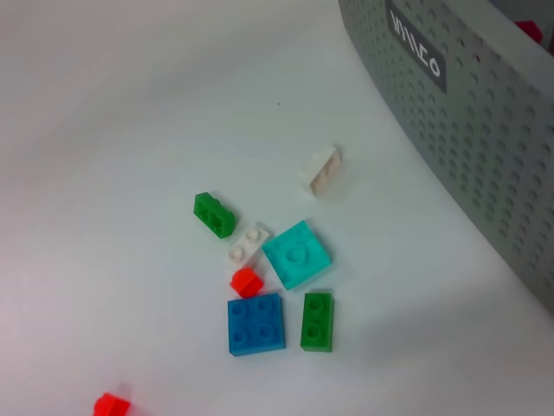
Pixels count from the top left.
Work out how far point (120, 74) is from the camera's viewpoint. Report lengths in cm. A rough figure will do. 45 centimeters.
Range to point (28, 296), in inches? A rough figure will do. 14 inches.
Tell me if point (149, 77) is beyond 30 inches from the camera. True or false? False.
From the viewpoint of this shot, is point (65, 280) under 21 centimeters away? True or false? False.
